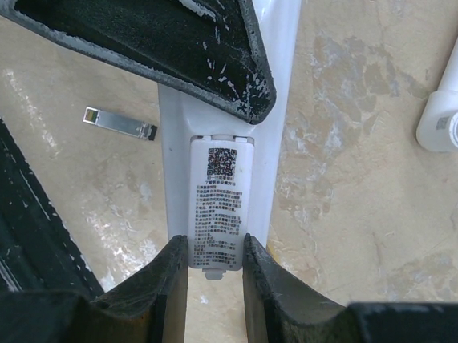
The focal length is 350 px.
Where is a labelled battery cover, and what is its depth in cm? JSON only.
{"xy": [221, 202], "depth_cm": 13.4}
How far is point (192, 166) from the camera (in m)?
0.13
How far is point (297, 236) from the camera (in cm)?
31.2
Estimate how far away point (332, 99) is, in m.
0.30
